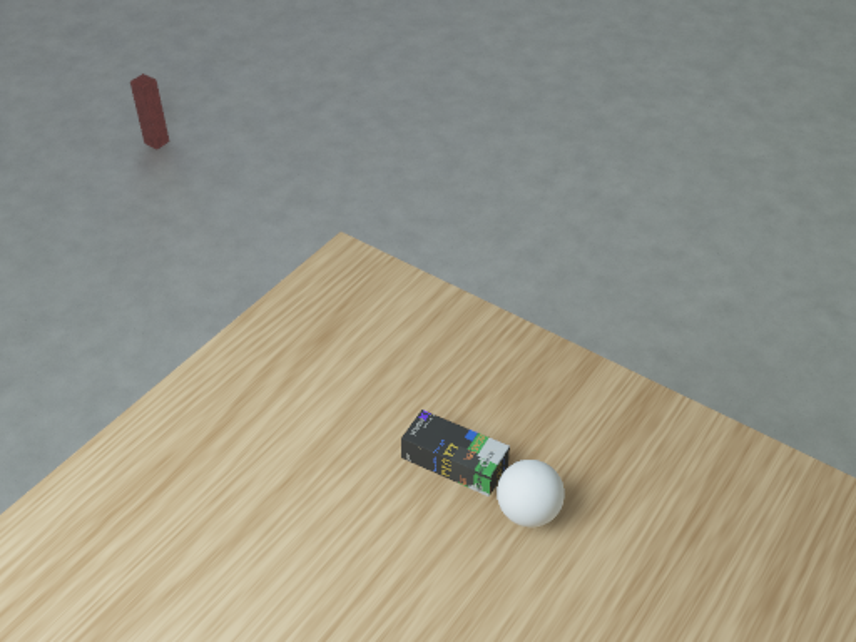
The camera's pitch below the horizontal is 45 degrees.
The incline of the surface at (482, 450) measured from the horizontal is 0 degrees.
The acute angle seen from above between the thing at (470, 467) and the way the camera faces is 61 degrees.
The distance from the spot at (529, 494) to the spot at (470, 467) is 0.078 metres.
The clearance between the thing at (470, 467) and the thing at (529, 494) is 0.010 metres.
